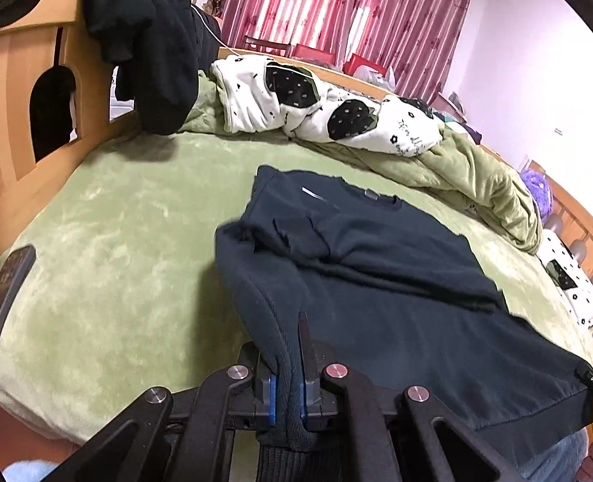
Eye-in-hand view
Operator: What's the depth to the green bed located at x=108, y=229? In metres, please.
Robot: approximately 0.294 m
Operator: Answer this for the image: the spot at x=332, y=379 closer to the camera than the dark navy sweatshirt located at x=395, y=298?
Robot: yes
Operator: What's the length of the vector from the spot at x=110, y=210 to the green bed located at x=108, y=229? In metres, please.
Robot: approximately 0.049 m
Operator: Tell me if the spot at x=110, y=210 is farther away than the spot at x=256, y=39.
Robot: no
Operator: Tell me how far into the scene the spot at x=371, y=398 sits, measured from the camera. In metres, please.
Robot: approximately 0.066 m
Operator: In this picture, how far from the camera is the spot at x=215, y=317? In metres, please.
Robot: approximately 0.256 m
Operator: Guess how far the spot at x=343, y=258 is from the lens. In metres, please.
Robot: approximately 0.355 m
